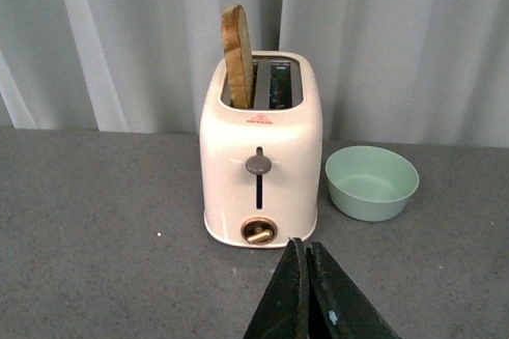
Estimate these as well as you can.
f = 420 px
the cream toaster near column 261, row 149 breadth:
0.121 m
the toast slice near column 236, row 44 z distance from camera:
0.431 m
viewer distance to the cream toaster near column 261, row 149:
0.393 m
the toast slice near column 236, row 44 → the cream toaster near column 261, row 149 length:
0.121 m
